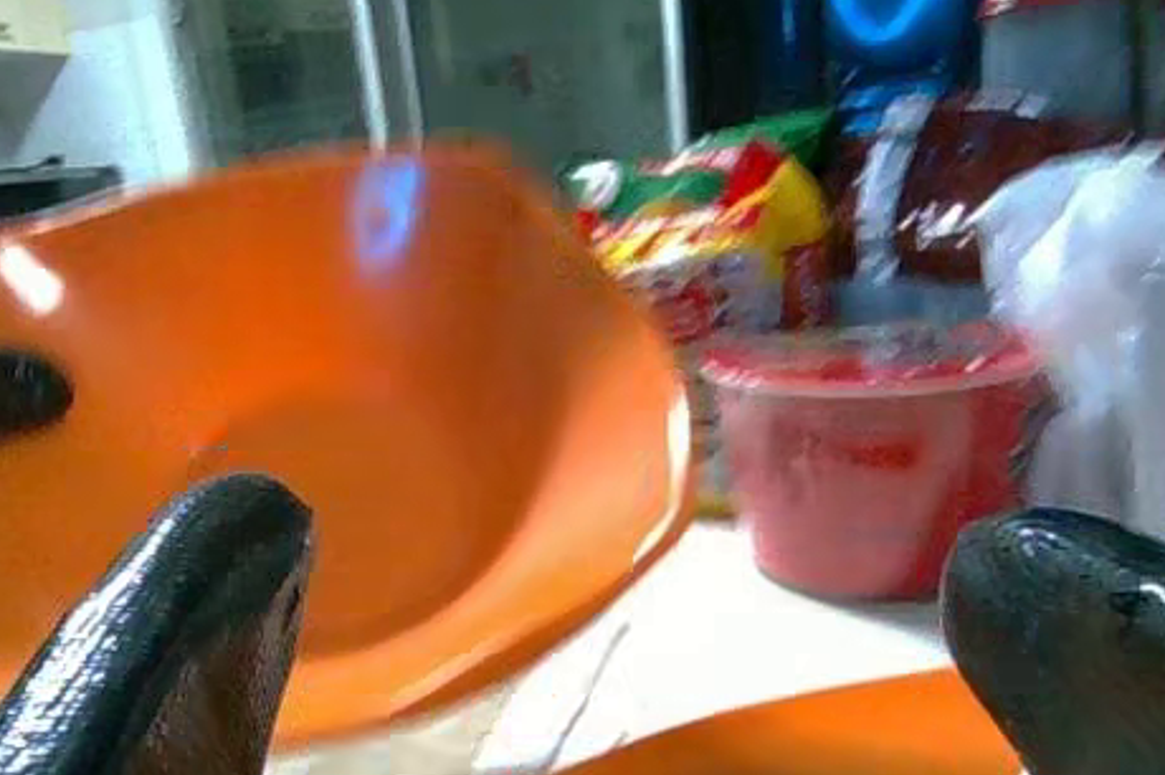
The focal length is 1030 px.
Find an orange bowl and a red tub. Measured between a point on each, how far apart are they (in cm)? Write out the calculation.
Orange bowl: pixel (386, 333), depth ≈ 31.7 cm
Red tub: pixel (875, 439), depth ≈ 34.1 cm
Difference across the image ≈ 16.2 cm
Depth difference = 34.1 - 31.7 = 2.4 cm
Total distance = sqrt(difference across the image^2 + depth difference^2) = sqrt(16.2^2 + 2.4^2) = 16.4 cm
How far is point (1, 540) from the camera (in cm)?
24.8
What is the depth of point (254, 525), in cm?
8.5
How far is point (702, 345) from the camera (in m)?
0.45
